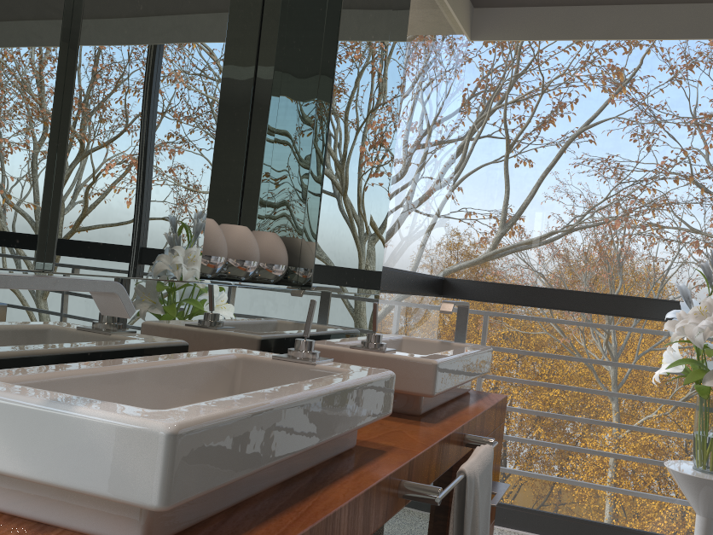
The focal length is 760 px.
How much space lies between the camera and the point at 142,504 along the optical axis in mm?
748

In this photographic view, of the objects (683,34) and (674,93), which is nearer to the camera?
(683,34)

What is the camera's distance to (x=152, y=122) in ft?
4.24

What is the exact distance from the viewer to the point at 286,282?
202 cm

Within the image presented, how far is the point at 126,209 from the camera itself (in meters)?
1.25

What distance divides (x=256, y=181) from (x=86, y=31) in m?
0.96

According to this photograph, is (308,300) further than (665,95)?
No

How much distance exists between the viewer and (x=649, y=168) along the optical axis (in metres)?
5.14

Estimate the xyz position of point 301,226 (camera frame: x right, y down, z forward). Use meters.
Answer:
(-0.15, -0.11, 2.01)

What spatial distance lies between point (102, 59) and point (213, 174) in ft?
2.53

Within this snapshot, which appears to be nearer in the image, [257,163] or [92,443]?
[92,443]

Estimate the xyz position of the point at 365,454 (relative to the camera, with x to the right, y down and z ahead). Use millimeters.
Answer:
(16, 339, 1369)

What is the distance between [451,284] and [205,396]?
2267 mm

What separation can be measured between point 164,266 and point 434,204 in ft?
12.4

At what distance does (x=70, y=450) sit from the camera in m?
0.78

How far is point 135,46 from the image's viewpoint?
4.05 feet

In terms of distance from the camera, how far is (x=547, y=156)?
5586mm

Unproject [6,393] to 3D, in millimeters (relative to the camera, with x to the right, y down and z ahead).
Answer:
(-378, 136, 823)

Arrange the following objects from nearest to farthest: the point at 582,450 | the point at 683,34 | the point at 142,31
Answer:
1. the point at 142,31
2. the point at 683,34
3. the point at 582,450

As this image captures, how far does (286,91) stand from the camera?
2048mm

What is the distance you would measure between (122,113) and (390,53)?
140 cm

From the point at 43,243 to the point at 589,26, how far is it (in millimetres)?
2837

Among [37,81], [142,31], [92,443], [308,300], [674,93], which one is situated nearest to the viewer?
[92,443]
